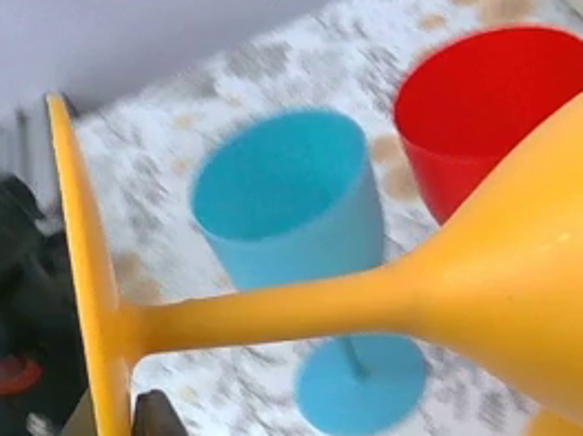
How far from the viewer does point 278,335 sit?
13.8 centimetres

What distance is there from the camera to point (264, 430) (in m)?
0.496

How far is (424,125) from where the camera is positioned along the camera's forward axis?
1.384 ft

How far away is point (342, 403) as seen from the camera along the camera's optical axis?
492 millimetres

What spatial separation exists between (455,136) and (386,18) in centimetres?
33.5

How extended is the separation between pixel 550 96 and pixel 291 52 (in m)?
0.369

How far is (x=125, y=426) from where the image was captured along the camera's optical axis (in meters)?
0.114

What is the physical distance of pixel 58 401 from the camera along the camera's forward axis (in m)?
0.539

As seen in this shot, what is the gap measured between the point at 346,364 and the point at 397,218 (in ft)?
0.391

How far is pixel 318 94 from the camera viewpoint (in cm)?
70.5

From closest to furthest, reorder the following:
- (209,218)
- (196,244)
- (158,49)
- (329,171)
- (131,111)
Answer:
(209,218), (329,171), (196,244), (131,111), (158,49)

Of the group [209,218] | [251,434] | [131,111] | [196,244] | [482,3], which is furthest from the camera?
[131,111]

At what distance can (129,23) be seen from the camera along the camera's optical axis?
2.625 ft

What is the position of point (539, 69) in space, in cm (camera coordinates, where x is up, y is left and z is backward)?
(6.4, -10.7, -41.5)

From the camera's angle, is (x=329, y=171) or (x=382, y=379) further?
(x=382, y=379)

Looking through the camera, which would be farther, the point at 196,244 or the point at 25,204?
the point at 196,244

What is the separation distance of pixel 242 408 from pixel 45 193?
30.5cm

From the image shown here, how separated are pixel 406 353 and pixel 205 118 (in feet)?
1.004

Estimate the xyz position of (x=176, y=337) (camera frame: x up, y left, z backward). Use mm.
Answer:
(-19, 18, -134)

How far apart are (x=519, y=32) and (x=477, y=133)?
0.172 ft

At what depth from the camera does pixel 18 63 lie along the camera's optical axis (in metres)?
0.795

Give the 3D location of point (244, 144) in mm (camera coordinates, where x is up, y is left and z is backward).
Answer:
(34, 23, -421)
